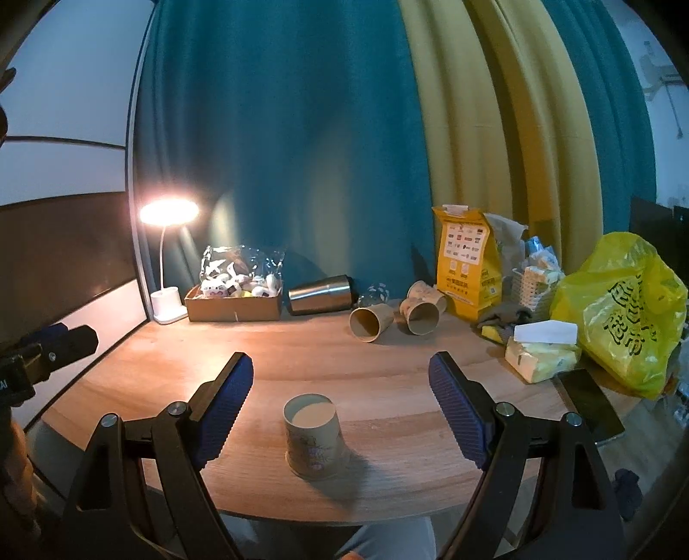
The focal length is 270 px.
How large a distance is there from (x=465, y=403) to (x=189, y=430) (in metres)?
0.092

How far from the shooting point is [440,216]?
0.585 metres

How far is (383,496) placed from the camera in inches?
8.08

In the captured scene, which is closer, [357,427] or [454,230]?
[357,427]

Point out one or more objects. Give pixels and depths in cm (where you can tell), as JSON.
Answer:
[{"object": "yellow printed paper bag", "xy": [467, 272], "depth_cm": 53.4}, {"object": "printed beige paper cup", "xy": [313, 440], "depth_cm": 22.1}, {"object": "yellow plastic bag", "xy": [620, 310]}, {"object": "tissue pack", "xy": [541, 353], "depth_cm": 32.1}, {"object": "lit white gooseneck lamp", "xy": [167, 304], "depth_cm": 63.1}, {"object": "round wooden desk", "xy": [388, 358], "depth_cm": 46.6}]

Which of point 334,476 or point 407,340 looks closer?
point 334,476

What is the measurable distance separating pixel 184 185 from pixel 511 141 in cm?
94.2

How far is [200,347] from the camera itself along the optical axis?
503 mm

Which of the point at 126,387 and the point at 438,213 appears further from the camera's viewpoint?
the point at 438,213

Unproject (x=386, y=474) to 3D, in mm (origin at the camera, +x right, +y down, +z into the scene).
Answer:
(49, 209, 233)

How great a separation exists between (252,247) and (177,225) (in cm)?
22.8

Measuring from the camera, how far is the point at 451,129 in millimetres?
599

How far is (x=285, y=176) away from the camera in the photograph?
640 millimetres

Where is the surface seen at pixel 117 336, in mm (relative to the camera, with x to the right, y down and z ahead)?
(-562, 133, 483)

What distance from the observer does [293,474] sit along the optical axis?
0.779ft

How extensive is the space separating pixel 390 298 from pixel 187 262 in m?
0.593

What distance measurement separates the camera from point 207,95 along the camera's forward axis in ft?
1.737

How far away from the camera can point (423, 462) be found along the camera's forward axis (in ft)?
0.797
